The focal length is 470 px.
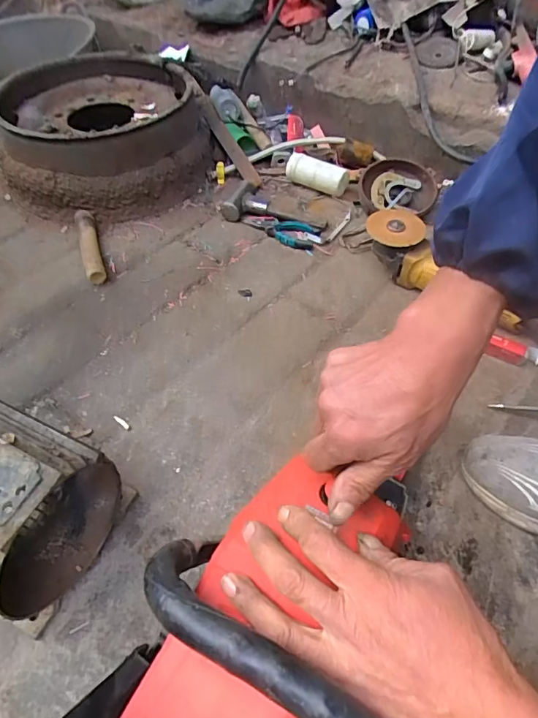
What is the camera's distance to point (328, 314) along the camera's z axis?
753mm

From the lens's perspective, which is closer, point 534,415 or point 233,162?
point 534,415

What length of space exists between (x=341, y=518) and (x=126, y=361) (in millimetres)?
475

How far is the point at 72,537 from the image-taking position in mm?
518

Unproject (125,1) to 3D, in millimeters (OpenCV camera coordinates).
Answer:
(-459, -1142, 1490)

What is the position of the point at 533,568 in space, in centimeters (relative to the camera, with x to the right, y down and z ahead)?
(28.8, 22.8, 50.8)

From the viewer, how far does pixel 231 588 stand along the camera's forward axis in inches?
12.23

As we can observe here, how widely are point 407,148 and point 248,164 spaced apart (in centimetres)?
33.5

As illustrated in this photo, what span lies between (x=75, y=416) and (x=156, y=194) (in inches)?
19.84

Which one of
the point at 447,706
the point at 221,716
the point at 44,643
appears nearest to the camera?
the point at 447,706

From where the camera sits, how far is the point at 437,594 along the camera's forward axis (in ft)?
0.893

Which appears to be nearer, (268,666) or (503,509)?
(268,666)

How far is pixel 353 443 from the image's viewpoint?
0.312 metres

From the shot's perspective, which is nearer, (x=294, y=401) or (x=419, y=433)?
(x=419, y=433)

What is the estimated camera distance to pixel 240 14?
115.8 centimetres

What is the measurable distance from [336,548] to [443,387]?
0.404 ft

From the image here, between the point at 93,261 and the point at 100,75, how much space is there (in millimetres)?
616

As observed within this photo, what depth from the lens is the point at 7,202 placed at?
100.5 cm

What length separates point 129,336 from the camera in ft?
2.414

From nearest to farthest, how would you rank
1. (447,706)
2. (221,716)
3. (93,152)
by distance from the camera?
1. (447,706)
2. (221,716)
3. (93,152)

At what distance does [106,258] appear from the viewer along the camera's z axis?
0.856m

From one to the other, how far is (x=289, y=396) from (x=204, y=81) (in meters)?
0.872

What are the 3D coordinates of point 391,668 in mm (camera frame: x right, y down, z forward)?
(68, 172, 258)
